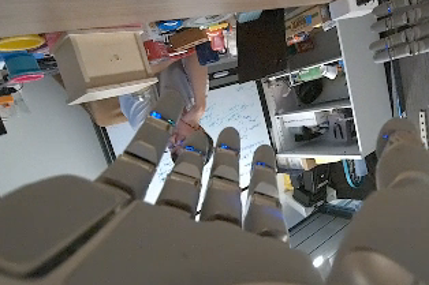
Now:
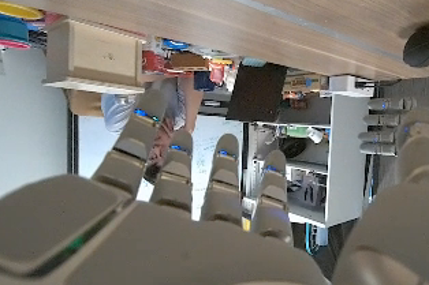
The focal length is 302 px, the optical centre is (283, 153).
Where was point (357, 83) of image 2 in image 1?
[359, 0]
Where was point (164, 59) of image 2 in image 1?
[164, 44]
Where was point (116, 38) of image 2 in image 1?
[116, 38]
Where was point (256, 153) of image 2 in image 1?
[276, 109]
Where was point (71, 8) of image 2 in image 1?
[68, 22]
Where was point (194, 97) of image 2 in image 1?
[201, 74]
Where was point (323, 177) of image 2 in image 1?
[347, 111]
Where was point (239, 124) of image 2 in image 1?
[253, 85]
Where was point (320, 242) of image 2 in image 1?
[360, 173]
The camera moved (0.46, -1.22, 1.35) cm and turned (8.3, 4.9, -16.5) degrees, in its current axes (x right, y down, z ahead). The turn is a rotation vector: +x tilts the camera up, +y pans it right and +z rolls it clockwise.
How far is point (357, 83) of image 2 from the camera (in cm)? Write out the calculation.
Match in image 1: (359, 0)
Lens distortion: small, but non-square pixels can throw off triangulation
Depth by eye ≈ 89.8 cm
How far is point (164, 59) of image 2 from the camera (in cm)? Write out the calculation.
Match in image 1: (164, 44)
Lens distortion: small, but non-square pixels can throw off triangulation
Depth by eye ≈ 87.4 cm
